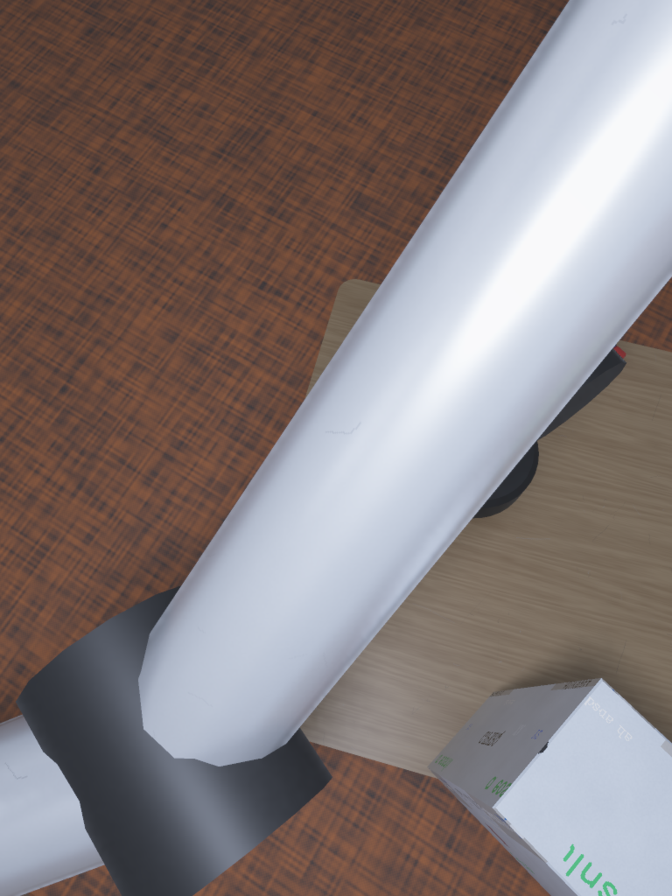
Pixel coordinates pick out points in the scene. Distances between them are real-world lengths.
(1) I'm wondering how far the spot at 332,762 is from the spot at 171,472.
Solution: 21.5 centimeters
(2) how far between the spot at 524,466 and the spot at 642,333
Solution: 15.8 centimeters
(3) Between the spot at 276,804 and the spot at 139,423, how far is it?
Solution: 38.6 centimeters
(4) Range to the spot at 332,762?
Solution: 46.0 centimeters
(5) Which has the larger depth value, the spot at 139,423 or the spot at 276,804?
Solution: the spot at 139,423
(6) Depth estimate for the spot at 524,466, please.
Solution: 48.3 centimeters
